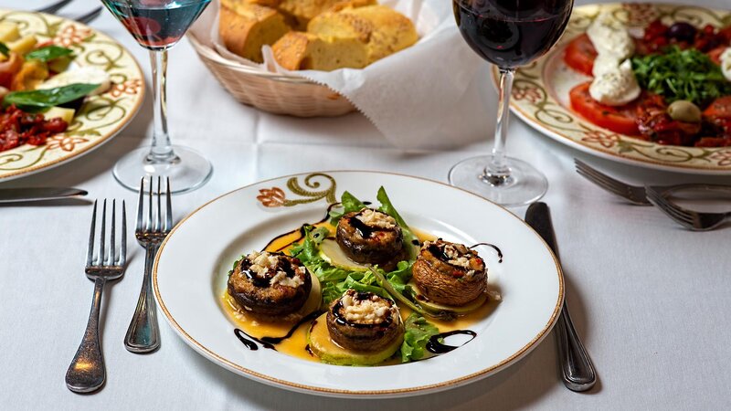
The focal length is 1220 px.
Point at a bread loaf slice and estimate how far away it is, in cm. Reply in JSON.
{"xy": [367, 28], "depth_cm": 104.4}
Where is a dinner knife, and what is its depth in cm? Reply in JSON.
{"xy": [564, 326], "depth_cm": 75.3}
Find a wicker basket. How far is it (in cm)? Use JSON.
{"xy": [272, 88], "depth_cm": 96.6}
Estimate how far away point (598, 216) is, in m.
0.895
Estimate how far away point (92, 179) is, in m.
0.916
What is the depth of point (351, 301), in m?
0.706
